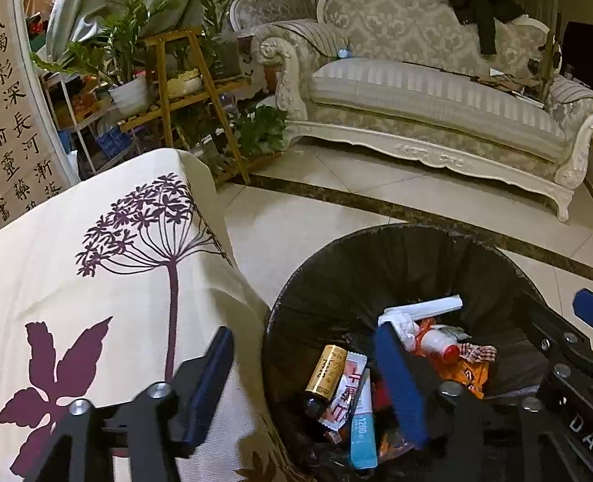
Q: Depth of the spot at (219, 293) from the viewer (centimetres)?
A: 16.7
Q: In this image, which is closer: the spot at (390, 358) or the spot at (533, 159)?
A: spot at (390, 358)
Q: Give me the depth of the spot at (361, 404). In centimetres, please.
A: 21.7
